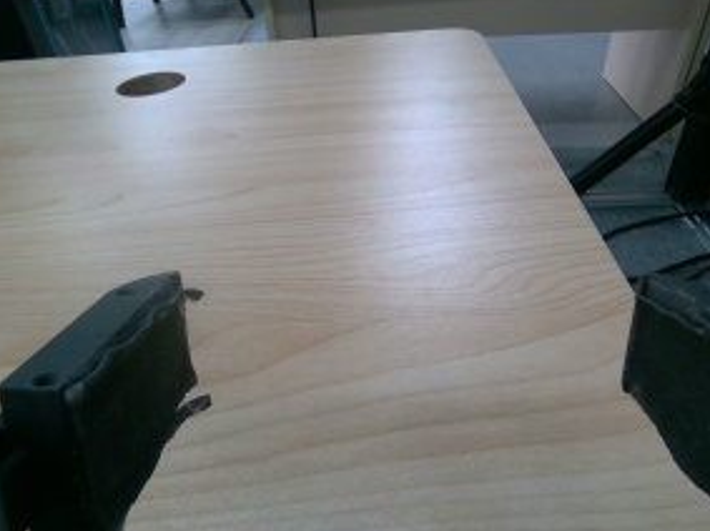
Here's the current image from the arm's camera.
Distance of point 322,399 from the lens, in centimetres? Roughly 16.5cm
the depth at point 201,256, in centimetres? Roughly 22.7cm
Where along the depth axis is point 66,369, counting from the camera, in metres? Roughly 0.066m
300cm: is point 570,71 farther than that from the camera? No
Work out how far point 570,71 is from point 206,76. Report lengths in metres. Roughly 2.120m
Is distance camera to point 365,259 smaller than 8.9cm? No
